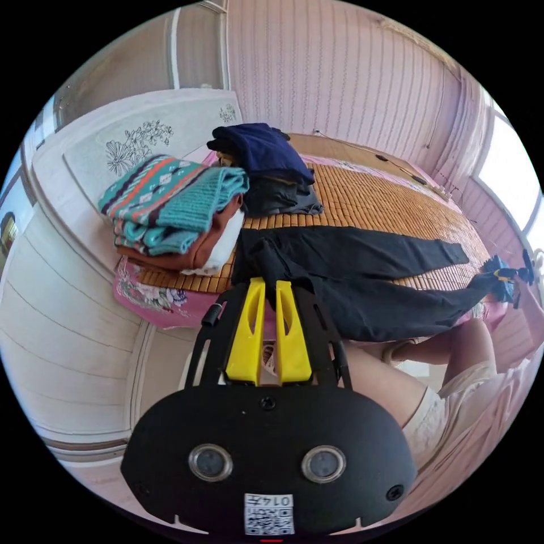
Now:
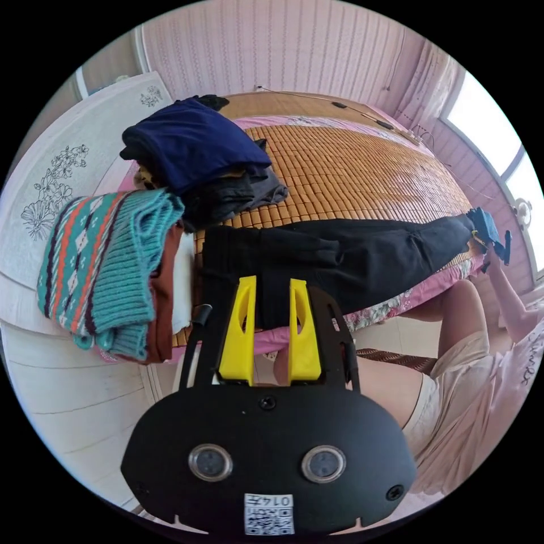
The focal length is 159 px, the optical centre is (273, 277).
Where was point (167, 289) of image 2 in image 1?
[221, 225]
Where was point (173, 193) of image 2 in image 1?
[247, 173]
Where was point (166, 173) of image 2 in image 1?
[247, 159]
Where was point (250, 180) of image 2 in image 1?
[296, 191]
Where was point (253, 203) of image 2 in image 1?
[294, 209]
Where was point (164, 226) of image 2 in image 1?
[234, 189]
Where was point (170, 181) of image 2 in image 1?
[248, 165]
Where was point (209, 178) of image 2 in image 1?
[272, 173]
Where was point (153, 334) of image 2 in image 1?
[197, 244]
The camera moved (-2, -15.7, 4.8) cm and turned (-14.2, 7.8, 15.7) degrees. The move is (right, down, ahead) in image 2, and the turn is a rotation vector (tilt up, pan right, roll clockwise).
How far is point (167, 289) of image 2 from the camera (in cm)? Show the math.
Same point in image 1: (221, 225)
Lens distortion: too large to triangulate
Depth ≈ 20.5 cm
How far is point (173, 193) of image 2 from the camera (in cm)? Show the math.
Same point in image 1: (247, 173)
Lens distortion: too large to triangulate
Depth ≈ 20.0 cm
